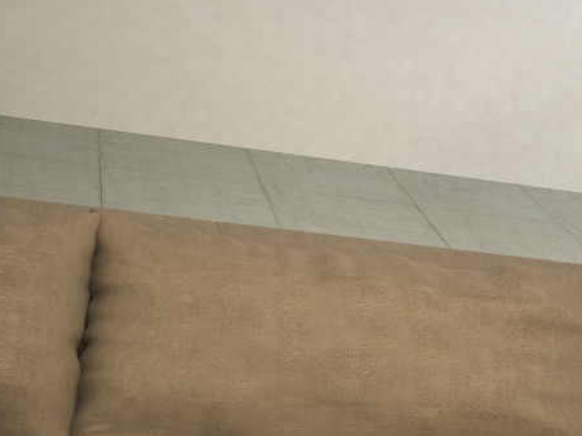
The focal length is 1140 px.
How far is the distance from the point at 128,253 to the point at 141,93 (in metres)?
2.82

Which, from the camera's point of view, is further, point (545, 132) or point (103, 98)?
point (545, 132)

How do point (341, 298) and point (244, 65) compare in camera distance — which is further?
point (244, 65)

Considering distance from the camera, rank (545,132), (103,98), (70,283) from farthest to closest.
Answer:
(545,132) → (103,98) → (70,283)

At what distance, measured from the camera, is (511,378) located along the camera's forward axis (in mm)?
1699

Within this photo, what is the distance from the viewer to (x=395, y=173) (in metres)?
4.63

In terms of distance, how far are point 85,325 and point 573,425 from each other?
731mm

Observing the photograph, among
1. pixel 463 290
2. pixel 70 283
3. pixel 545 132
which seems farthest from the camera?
pixel 545 132

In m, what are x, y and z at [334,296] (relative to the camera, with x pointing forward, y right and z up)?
(1.67, 0.06, -0.11)

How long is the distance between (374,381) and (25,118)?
3002mm

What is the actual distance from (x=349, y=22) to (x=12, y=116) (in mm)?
1341

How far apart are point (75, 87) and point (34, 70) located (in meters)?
0.17

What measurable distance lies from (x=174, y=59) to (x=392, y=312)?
2869mm

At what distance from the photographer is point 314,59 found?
4479mm

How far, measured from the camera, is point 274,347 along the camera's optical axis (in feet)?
5.35

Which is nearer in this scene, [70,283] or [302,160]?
[70,283]

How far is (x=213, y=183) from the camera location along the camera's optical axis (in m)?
4.07

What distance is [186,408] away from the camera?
161 cm

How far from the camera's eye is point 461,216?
426 centimetres

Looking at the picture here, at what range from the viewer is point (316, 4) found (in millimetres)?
4402

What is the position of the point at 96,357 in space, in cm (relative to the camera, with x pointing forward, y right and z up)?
(162, -27, -19)

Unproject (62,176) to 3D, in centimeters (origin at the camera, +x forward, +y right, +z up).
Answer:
(384, -76, 14)

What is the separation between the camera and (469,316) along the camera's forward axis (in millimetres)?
1708
